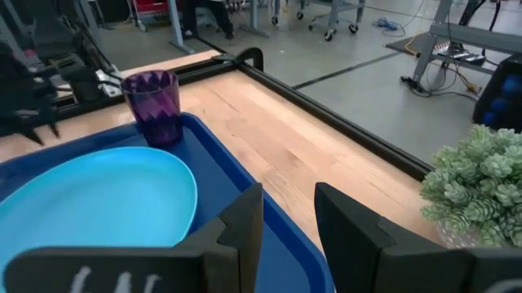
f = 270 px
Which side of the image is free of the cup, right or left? right
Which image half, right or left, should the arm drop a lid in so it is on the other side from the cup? right
